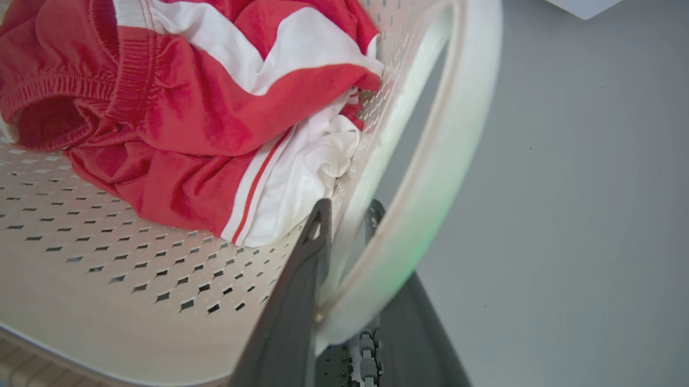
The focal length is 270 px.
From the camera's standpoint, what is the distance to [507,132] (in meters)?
0.393

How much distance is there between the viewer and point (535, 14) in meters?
0.384

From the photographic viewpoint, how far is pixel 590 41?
0.381 meters

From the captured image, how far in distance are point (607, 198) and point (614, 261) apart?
0.096 metres

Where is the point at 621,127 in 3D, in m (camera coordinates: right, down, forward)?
(0.425, -0.099, 0.384)

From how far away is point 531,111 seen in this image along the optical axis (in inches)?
15.49

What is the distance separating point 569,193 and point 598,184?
48 mm

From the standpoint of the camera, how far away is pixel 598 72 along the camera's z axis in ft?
1.255

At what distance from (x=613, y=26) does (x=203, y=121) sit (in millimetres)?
581

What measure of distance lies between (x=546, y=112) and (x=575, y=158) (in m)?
0.084

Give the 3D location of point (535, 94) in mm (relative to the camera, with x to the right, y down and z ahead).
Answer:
(291, -148, 392)

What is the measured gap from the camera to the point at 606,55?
38.0 cm

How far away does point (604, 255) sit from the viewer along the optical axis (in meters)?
0.383

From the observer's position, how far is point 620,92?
0.381 meters

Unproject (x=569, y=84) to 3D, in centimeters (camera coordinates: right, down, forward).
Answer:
(34.3, -16.3, 38.7)

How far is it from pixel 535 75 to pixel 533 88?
0.020 m

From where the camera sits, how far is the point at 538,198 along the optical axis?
392 millimetres

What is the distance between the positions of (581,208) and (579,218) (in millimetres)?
16
